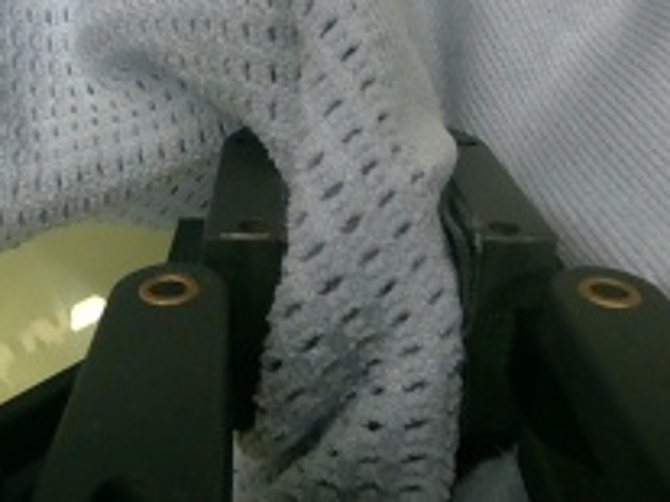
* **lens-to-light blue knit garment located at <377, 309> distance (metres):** 0.082
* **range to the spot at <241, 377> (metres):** 0.083
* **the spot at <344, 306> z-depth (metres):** 0.081
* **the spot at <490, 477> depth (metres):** 0.085
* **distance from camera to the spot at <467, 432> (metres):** 0.086
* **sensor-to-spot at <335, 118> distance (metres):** 0.082
